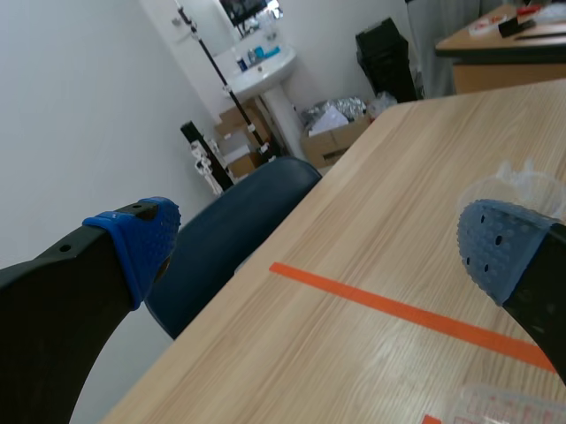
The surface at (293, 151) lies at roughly 104.8 in from the camera.
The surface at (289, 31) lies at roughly 94.0 in from the camera.
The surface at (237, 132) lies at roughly 100.0 in from the camera.
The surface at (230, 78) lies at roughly 104.8 in from the camera.
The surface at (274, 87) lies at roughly 95.3 in from the camera.
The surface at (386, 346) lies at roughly 14.9 in from the camera.
